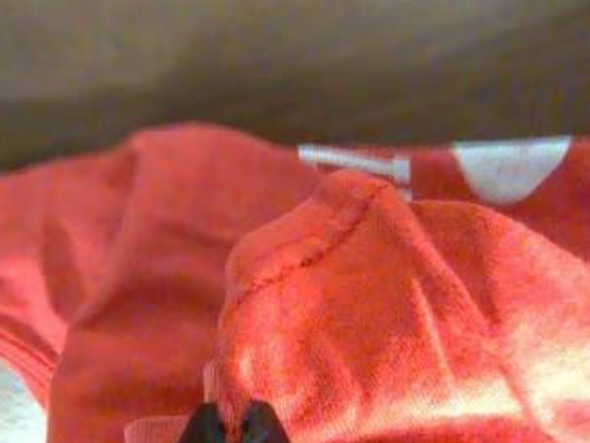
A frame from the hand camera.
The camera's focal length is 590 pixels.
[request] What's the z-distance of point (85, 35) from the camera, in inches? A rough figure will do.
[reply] 8 in
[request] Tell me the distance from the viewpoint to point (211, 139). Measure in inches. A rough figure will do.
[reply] 8 in
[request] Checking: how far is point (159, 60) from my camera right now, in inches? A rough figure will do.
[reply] 8 in
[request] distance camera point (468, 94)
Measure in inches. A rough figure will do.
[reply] 9 in
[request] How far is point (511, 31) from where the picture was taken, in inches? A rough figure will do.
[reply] 9 in
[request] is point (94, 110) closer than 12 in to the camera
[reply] Yes
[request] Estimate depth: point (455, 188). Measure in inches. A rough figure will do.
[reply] 9 in
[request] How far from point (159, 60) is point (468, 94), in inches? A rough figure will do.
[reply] 5 in
